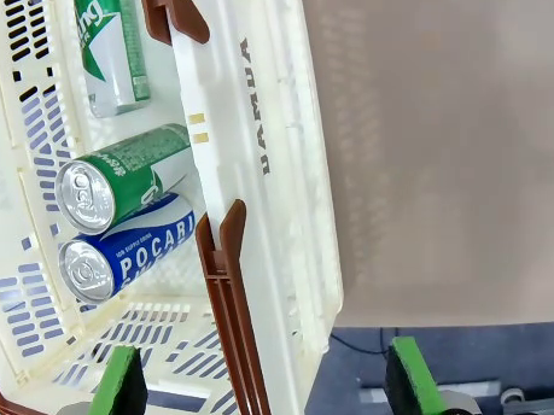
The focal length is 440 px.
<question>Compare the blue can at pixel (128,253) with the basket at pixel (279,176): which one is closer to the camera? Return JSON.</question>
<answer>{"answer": "basket"}</answer>
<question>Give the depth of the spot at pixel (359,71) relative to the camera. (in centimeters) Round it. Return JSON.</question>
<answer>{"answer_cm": 32}</answer>
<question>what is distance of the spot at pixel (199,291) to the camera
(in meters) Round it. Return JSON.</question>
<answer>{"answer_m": 0.43}</answer>
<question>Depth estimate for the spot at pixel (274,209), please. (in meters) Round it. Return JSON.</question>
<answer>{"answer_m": 0.24}</answer>
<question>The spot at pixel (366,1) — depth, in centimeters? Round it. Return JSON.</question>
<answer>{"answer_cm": 30}</answer>
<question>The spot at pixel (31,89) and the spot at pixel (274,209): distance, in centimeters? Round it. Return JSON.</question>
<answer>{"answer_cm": 27}</answer>
